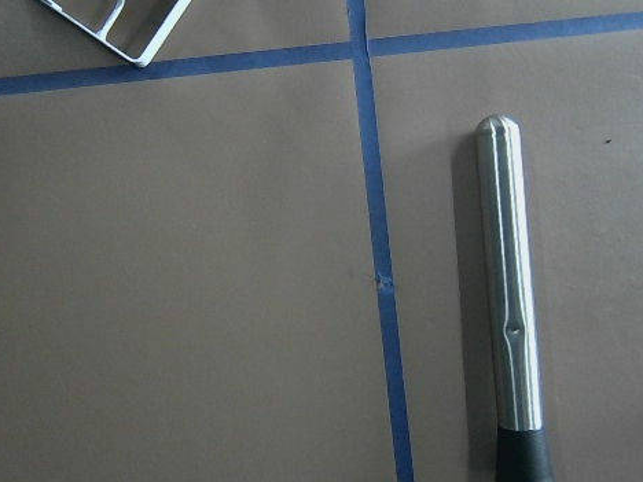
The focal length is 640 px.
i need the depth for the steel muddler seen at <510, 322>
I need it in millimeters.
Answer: 354 millimeters
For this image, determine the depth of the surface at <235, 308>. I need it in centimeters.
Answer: 36.3 centimeters
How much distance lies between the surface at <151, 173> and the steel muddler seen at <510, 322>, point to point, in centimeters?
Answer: 21.6 centimeters
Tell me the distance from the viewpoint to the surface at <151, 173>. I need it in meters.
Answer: 0.358 meters
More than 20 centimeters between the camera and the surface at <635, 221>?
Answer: yes
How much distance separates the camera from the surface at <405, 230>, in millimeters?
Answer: 365 millimeters
